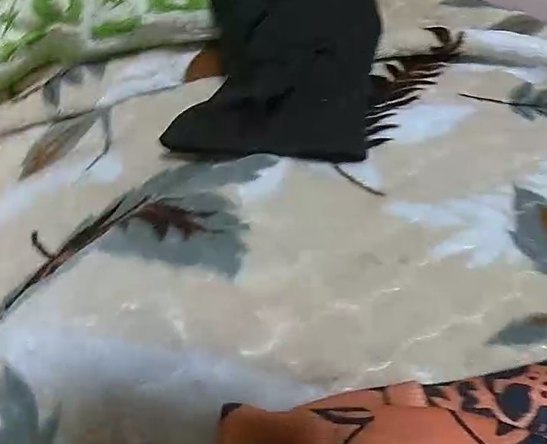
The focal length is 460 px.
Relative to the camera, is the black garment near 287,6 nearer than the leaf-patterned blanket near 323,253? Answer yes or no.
No.
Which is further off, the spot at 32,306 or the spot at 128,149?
spot at 128,149
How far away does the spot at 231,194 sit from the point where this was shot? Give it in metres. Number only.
0.213
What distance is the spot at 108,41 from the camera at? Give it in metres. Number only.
0.332
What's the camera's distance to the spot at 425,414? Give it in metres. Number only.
0.101
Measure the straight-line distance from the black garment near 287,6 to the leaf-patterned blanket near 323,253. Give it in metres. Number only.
0.192
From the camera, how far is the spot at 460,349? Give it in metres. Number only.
0.147
